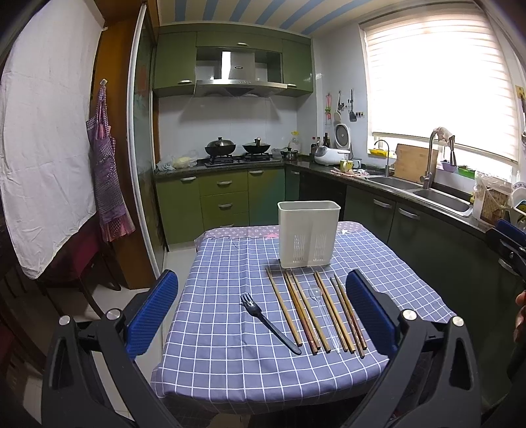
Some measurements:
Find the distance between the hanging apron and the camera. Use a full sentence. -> The estimated depth of the hanging apron from the camera is 92.0 cm.
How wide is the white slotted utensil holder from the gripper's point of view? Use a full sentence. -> The breadth of the white slotted utensil holder is about 14.0 cm.
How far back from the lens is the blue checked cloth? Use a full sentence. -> The blue checked cloth sits 28.8 cm from the camera.
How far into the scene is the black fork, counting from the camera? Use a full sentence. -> The depth of the black fork is 33.7 cm.
